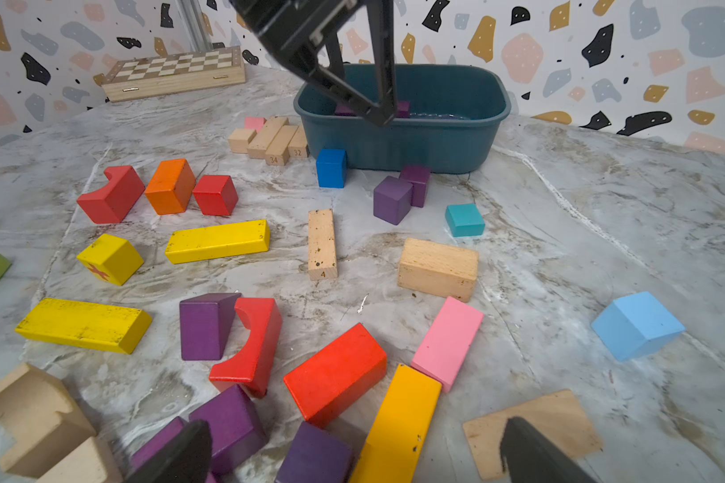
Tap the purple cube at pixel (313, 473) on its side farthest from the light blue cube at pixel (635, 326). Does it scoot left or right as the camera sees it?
right
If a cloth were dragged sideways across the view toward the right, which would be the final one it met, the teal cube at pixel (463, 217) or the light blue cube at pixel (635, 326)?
the light blue cube
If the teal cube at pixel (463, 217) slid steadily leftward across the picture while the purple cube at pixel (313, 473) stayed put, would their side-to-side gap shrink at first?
yes
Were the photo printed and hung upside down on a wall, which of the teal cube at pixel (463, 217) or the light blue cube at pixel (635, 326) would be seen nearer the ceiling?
the light blue cube
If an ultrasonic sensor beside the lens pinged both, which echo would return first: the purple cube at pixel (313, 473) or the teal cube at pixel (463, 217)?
the purple cube
